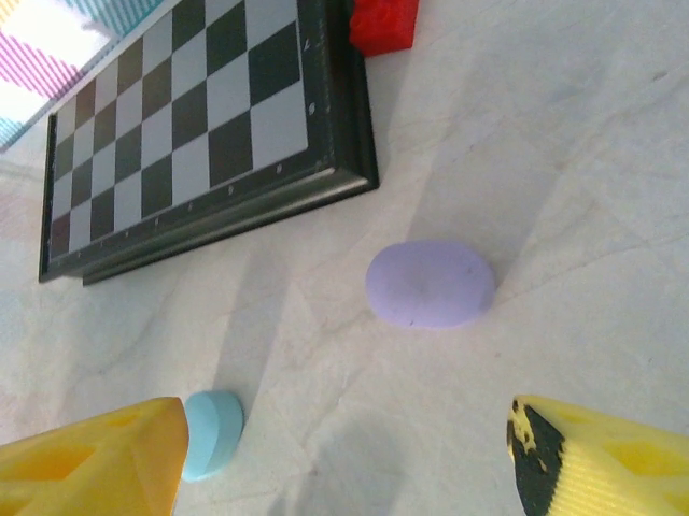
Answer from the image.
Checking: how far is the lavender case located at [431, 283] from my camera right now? The lavender case located at [431, 283] lies at roughly 188mm from the camera.
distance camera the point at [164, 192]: The distance from the camera to the point at [164, 192] is 296mm.
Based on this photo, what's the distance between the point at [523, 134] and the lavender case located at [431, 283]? Measured in 3D, the distance from the point at [523, 134] to the lavender case located at [431, 283] is 84mm.
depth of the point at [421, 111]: The scene depth at the point at [421, 111] is 231mm.
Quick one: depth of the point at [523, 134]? The point at [523, 134] is at a depth of 198mm.
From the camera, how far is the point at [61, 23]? In camera coordinates, the point at [61, 23] has a depth of 459mm.
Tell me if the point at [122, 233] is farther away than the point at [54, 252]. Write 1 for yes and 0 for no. 0
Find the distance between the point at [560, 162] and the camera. Looking through the camera, the point at [560, 162] is about 187mm away.
